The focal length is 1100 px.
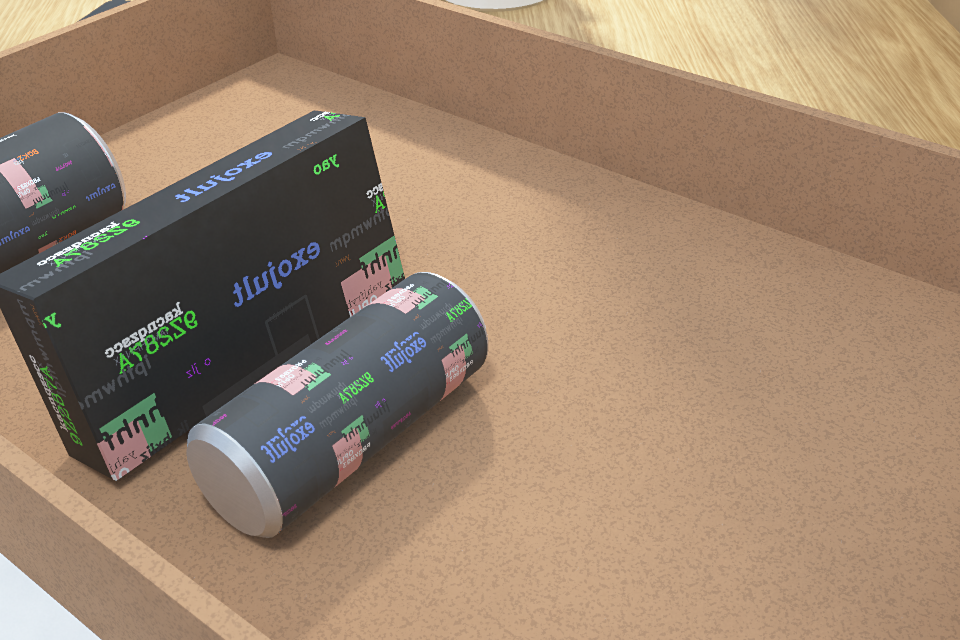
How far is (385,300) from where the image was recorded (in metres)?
0.48

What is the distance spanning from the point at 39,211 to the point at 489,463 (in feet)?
0.90

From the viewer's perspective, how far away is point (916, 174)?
53.7 cm

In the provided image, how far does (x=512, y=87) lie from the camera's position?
0.68m

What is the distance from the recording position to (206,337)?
480mm

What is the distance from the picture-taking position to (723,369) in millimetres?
515

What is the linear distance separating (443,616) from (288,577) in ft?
0.21

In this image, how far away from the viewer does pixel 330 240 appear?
1.715ft

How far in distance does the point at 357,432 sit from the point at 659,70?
28.6 cm

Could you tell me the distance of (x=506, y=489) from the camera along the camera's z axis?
0.46 m

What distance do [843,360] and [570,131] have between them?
0.758 ft

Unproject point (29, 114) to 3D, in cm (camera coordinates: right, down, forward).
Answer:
(-27.4, -12.5, 67.3)

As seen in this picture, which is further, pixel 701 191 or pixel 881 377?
pixel 701 191

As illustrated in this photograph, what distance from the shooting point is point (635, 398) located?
0.50m

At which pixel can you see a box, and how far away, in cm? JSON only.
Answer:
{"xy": [202, 288], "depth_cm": 47.2}

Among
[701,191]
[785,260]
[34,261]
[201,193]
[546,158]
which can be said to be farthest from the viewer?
[546,158]

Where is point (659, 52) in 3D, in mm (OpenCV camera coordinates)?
(131, -195, 805)

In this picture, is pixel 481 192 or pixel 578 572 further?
pixel 481 192
